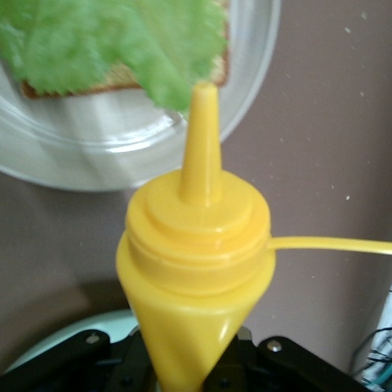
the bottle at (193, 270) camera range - 84mm
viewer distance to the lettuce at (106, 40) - 160mm
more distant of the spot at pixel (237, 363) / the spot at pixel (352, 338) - The spot at pixel (352, 338)
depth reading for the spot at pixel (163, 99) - 184mm
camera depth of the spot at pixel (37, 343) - 258mm
